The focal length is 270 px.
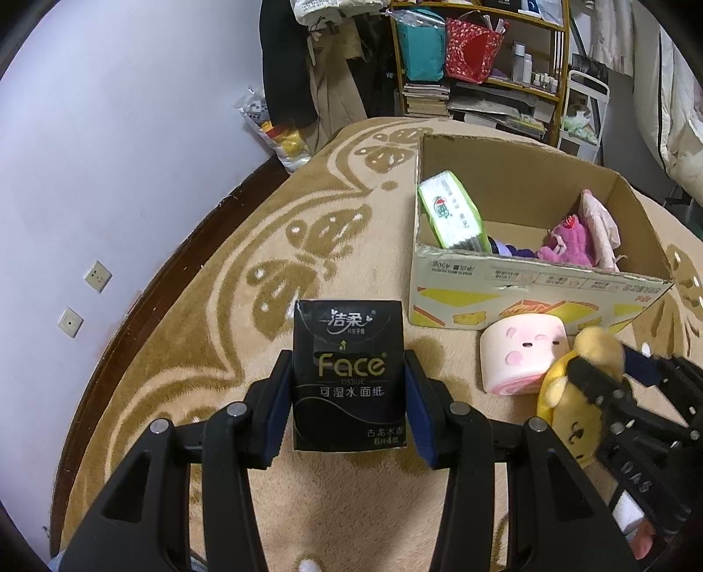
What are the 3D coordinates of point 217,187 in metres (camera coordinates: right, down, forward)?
(-0.565, -0.431, 1.023)

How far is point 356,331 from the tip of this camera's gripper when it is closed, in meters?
0.030

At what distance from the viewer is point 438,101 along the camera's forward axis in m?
0.874

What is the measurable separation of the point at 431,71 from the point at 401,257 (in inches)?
38.06

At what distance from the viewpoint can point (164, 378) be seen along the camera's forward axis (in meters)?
0.250

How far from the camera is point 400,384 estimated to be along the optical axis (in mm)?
101

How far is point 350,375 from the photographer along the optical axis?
100 mm

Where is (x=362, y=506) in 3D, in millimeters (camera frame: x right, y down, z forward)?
(11, 165, 156)

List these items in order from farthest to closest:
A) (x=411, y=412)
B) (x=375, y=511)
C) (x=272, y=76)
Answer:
1. (x=272, y=76)
2. (x=375, y=511)
3. (x=411, y=412)

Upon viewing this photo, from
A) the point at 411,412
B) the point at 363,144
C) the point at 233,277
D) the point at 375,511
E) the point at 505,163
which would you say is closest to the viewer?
the point at 411,412

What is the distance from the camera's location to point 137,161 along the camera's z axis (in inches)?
25.96

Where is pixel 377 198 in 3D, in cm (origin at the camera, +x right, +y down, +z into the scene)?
(3.9, -11.6, 34.3)

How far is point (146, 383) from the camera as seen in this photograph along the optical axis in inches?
9.70

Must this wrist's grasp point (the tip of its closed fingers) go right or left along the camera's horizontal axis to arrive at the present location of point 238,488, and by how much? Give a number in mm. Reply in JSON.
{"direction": "left", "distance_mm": 25}

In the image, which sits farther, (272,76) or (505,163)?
(272,76)

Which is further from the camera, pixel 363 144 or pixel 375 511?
pixel 363 144

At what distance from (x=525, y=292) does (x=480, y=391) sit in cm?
9.2

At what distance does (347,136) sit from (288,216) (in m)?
0.279

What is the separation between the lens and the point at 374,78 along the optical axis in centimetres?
92.3

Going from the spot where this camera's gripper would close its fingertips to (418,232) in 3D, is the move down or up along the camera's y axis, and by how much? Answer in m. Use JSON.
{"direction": "up", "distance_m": 0.067}

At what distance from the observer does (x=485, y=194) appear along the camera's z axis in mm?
254

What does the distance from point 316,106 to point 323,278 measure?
3.224 feet

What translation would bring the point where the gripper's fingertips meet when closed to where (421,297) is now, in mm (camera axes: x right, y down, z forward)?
(53, -28, 59)

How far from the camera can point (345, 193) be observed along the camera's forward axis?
37.5 cm

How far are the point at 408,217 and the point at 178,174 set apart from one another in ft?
3.154

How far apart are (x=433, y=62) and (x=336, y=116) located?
1.576 ft

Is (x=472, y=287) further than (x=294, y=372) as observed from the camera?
Yes
